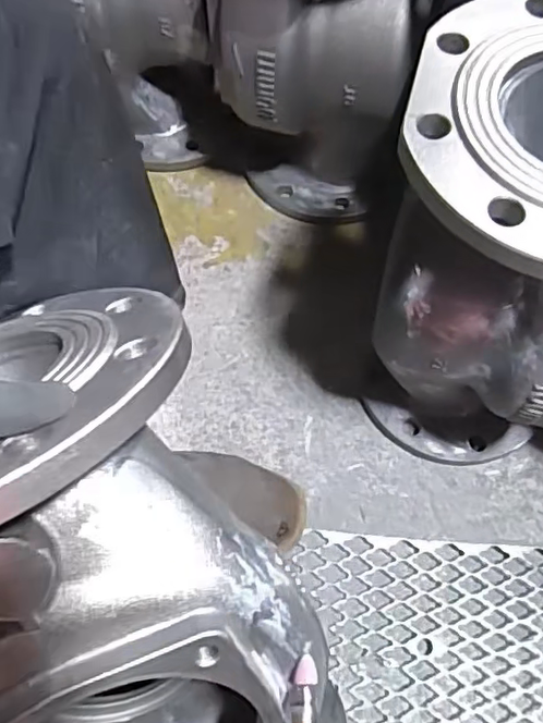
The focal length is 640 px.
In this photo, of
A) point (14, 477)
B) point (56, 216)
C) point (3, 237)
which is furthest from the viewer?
point (56, 216)

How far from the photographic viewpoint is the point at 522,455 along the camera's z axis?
641 mm

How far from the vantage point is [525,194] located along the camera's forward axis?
0.336m

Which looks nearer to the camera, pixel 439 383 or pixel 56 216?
pixel 56 216

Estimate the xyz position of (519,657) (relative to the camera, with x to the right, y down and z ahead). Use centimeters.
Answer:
(22.6, 27.1, 55.5)

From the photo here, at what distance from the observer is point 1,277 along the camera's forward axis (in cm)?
37.9

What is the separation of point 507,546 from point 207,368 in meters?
0.360

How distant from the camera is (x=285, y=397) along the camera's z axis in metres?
0.688

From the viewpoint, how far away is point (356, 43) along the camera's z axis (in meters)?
0.573

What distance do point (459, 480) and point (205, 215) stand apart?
43.1cm

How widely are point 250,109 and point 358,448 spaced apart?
355mm

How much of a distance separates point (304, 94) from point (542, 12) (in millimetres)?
265

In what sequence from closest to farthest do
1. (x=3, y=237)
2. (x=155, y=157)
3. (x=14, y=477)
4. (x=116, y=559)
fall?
(x=14, y=477), (x=116, y=559), (x=3, y=237), (x=155, y=157)

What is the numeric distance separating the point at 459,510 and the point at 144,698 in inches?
13.61

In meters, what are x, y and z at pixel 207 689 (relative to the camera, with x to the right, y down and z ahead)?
(-0.042, 0.220, 0.428)

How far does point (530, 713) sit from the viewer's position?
1.757 ft

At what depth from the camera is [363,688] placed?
56.0 centimetres

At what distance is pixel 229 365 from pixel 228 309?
6.9 cm

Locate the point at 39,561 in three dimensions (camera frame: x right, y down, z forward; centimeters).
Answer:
(-9.3, 8.1, 26.9)

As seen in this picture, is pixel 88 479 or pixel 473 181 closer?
pixel 88 479

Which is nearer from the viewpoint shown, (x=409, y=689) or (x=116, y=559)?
(x=116, y=559)

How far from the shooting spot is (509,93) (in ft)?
1.242

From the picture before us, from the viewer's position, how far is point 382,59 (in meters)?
0.577
